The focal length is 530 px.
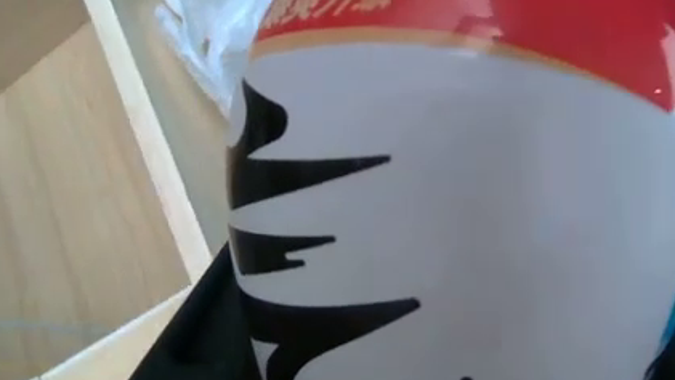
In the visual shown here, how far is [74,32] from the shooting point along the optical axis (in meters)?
1.075

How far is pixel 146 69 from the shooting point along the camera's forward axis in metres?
0.367

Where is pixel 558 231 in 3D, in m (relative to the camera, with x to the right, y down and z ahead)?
(0.026, 0.005, 0.058)

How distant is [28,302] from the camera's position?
110.5 cm

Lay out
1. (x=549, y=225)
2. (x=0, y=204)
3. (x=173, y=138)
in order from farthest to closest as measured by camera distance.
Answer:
(x=0, y=204) → (x=173, y=138) → (x=549, y=225)

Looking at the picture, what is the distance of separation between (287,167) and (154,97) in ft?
1.027

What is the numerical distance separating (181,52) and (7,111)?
97.4 centimetres

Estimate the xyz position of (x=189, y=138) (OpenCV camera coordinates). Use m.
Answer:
(-0.094, -0.033, 0.361)

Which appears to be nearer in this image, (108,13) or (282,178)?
(282,178)

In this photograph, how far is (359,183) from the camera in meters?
0.062

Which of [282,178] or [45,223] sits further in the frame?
[45,223]

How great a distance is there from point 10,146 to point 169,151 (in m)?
1.052

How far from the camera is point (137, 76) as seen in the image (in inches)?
13.93

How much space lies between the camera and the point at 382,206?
61 millimetres

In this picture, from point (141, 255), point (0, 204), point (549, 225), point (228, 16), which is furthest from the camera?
point (0, 204)

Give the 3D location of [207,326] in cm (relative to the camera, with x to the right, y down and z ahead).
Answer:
(-2.1, 2.3, 9.0)

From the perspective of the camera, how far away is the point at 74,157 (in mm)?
1112

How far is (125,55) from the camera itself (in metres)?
0.360

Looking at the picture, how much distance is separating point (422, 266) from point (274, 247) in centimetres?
1.9

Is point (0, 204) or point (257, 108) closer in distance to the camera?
point (257, 108)

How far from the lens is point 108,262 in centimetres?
102.6

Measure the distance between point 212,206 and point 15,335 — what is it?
3.235 feet

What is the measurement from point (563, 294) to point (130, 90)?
33.7cm
